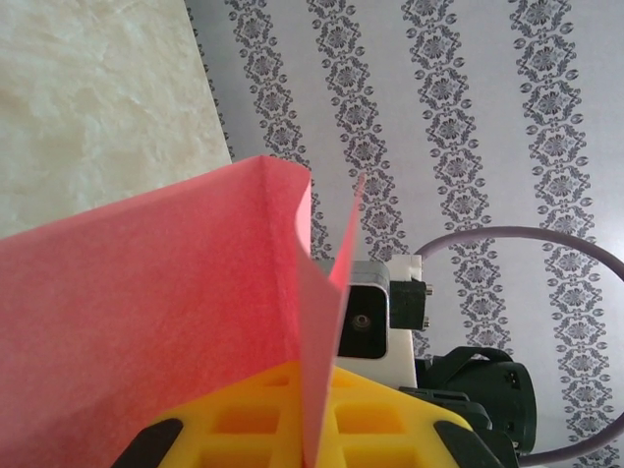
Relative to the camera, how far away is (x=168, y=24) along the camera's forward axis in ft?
1.769

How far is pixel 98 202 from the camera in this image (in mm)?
377

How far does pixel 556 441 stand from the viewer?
26.88 inches

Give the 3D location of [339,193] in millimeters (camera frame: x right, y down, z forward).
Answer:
(48, -70, 672)

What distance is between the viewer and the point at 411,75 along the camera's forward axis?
587 mm

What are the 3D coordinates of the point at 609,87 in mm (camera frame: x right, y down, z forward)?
(397, -196, 520)

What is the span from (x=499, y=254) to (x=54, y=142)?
24.10 inches

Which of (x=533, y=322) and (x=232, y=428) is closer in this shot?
(x=232, y=428)

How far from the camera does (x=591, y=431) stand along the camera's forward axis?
2.163 feet

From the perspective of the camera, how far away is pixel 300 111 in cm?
65.1

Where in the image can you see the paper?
(144, 323)

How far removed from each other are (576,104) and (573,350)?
1.262 ft

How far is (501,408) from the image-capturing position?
0.223 meters

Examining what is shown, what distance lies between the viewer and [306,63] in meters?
0.626

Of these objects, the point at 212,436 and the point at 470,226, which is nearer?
the point at 212,436

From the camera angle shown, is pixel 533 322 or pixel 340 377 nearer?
pixel 340 377

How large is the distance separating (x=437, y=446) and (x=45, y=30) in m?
0.460

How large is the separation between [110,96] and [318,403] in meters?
0.453
